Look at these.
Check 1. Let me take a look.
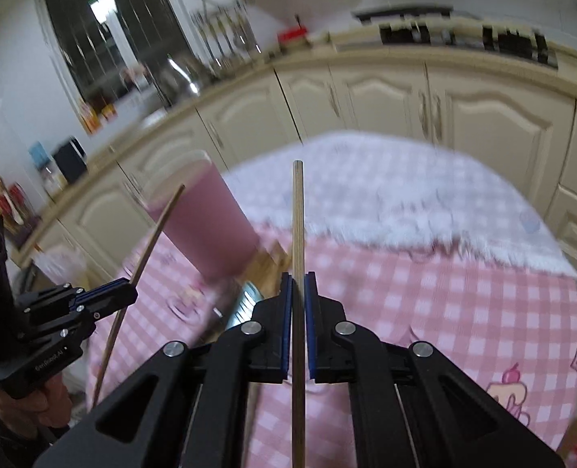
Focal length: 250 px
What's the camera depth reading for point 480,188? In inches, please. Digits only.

8.2

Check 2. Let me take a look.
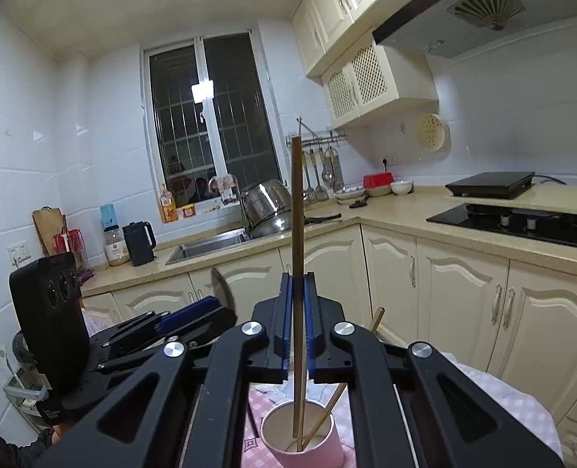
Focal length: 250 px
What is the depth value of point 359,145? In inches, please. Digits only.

70.4

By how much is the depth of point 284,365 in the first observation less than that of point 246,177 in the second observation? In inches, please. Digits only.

65.0

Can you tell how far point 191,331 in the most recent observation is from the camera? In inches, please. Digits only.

5.9

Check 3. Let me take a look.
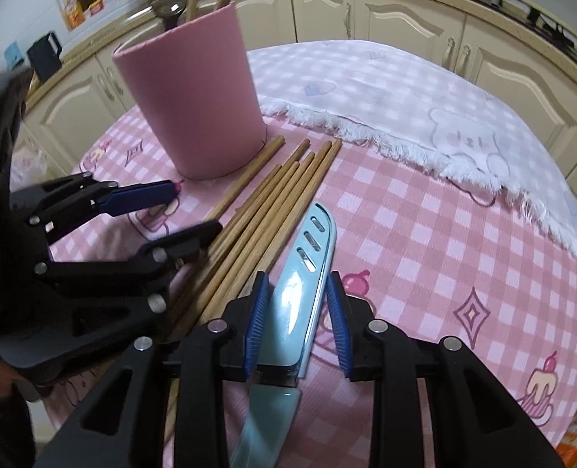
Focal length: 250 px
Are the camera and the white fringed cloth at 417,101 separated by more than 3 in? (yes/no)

Yes

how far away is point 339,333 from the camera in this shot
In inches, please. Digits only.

3.4

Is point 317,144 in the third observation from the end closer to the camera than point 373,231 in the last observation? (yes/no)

No

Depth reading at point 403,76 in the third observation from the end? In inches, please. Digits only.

21.6

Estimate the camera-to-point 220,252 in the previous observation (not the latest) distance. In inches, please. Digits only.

45.1

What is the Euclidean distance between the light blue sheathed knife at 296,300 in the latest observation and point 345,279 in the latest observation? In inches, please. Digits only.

1.1

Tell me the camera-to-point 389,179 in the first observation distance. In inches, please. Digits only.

10.6

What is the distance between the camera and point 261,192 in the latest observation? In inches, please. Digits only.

6.3

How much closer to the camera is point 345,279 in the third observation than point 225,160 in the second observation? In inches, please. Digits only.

60.1

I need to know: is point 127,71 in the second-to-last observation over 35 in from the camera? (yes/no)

Yes

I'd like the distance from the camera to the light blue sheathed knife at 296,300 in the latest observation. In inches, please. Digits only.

4.8

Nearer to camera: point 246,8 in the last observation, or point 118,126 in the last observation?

point 118,126 in the last observation

